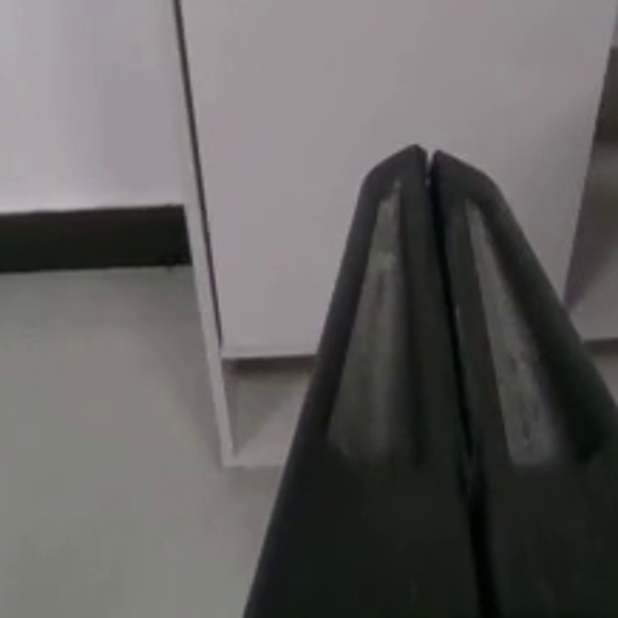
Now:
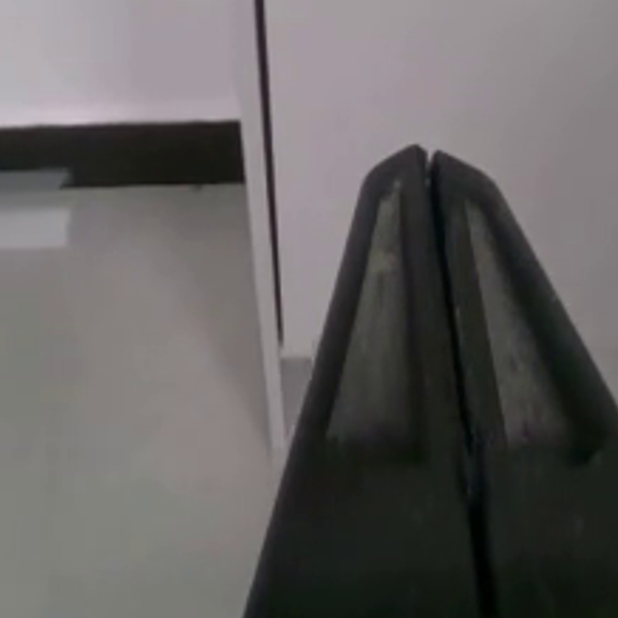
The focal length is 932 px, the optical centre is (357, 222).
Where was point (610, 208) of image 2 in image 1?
hidden
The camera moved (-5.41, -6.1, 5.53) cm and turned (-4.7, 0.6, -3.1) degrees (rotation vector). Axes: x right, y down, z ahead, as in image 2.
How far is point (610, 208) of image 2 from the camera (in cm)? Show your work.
Match in image 1: hidden, so can't triangulate
Depth ≈ 42.0 cm
